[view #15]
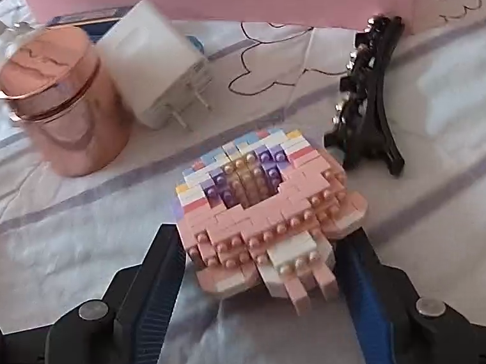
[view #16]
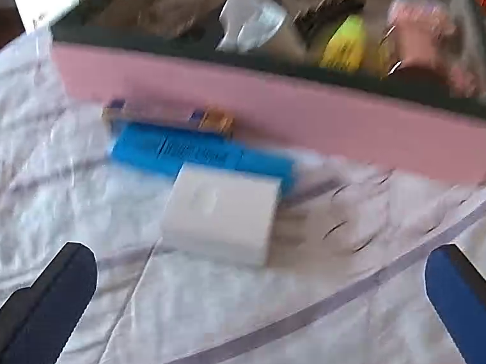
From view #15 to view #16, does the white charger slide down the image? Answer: Yes
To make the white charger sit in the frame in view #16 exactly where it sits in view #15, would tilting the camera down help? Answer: Yes
